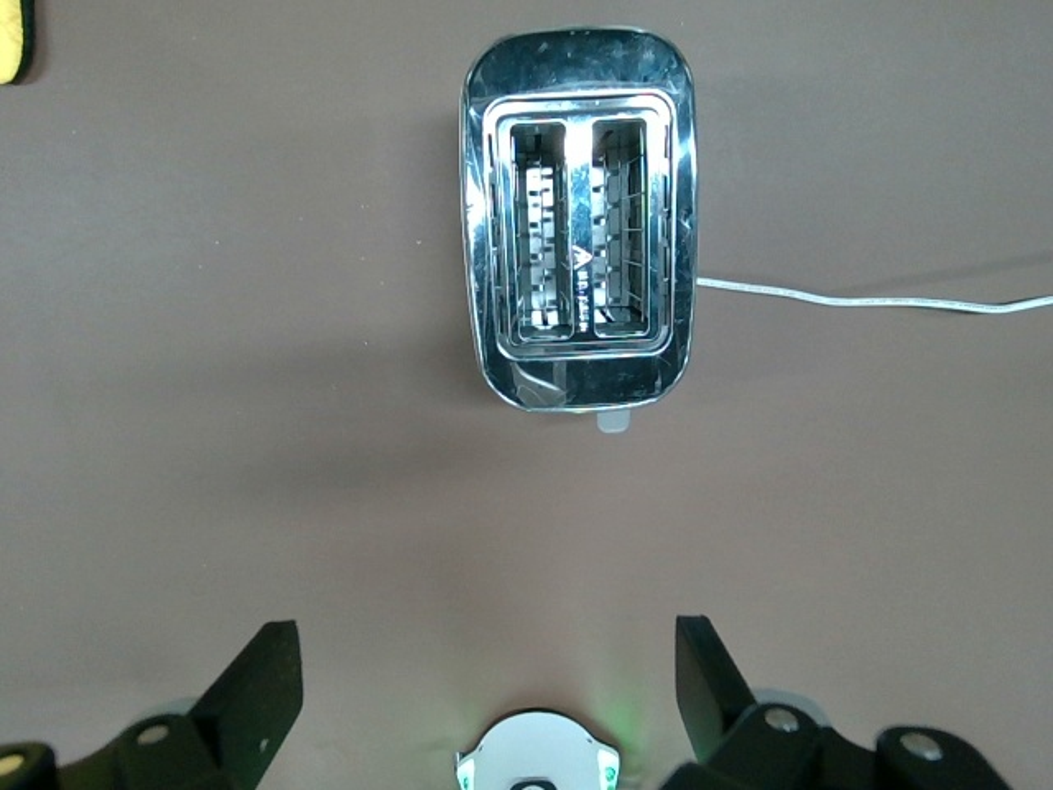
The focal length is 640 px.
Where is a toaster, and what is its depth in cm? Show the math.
Pixel: (579, 216)
Edge pixels: (461, 219), (696, 219)
Size in pixels = 696 − 461 = 235 px
Real size ≈ 15.4 cm
Depth = focal length × real size ÷ size in pixels = 640 × 15.4 ÷ 235 = 41.9 cm
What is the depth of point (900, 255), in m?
0.592
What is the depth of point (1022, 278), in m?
0.596
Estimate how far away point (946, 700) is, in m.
0.714
